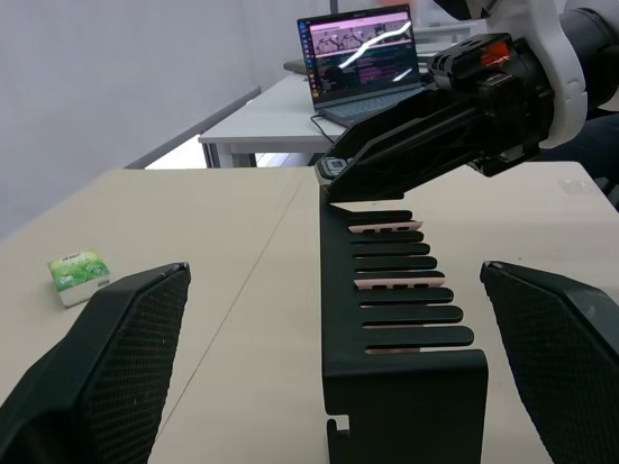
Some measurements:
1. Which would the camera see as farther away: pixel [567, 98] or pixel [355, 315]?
pixel [567, 98]
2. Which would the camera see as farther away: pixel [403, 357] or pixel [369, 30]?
pixel [369, 30]
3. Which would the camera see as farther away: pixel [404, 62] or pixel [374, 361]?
pixel [404, 62]
